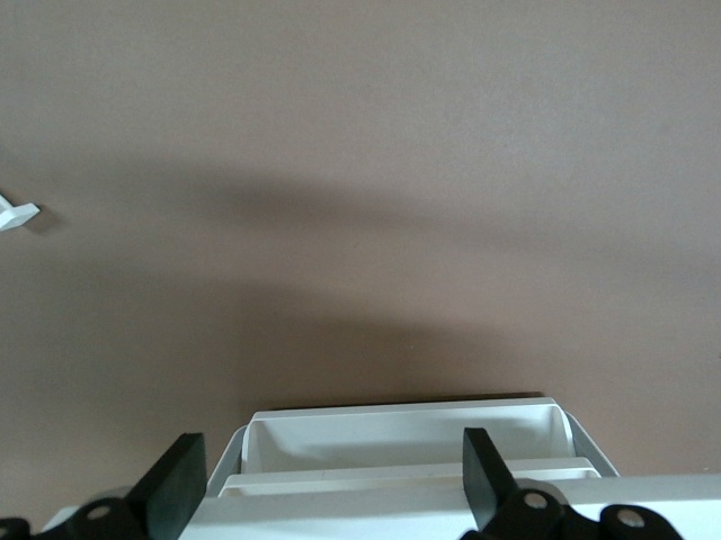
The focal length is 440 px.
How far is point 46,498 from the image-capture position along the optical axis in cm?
40.3

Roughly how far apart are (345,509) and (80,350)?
315 mm

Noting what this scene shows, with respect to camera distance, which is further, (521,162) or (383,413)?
(383,413)

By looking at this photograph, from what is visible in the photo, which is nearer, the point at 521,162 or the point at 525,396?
the point at 521,162

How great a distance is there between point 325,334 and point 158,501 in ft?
0.789

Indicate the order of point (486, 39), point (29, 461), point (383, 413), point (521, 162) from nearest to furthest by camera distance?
point (486, 39)
point (521, 162)
point (383, 413)
point (29, 461)

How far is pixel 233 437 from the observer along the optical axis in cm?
36.4

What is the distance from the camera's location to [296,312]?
351 millimetres

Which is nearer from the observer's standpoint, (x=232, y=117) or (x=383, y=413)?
(x=232, y=117)

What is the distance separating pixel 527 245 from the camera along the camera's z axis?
33.4 centimetres

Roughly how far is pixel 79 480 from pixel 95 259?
8.52 inches

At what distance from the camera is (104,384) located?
370 millimetres

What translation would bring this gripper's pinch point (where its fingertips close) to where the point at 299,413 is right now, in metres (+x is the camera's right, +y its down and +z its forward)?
(-0.044, 0.053, 0.198)

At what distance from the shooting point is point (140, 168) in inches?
12.59

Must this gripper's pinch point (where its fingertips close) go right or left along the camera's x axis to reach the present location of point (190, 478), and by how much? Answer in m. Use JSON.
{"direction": "left", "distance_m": 0.045}

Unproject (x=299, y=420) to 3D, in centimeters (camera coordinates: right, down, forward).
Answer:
(-5.3, 12.0, 35.9)

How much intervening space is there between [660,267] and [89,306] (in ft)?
1.493

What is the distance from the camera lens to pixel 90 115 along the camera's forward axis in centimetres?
31.0

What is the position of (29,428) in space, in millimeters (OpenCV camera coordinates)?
(-295, 135, 382)

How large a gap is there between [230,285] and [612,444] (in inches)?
14.06

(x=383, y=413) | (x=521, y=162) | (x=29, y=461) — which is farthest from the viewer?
(x=29, y=461)

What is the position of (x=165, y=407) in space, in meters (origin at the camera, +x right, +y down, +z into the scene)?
(-0.172, 0.115, 0.376)

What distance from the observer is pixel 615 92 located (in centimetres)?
30.4

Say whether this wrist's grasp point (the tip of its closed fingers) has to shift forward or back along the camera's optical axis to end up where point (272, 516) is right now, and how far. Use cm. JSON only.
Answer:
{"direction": "back", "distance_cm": 2.1}

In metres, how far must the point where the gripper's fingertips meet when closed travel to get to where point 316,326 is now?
0.193

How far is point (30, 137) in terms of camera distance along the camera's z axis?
0.314m

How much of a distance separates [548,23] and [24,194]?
15.62 inches
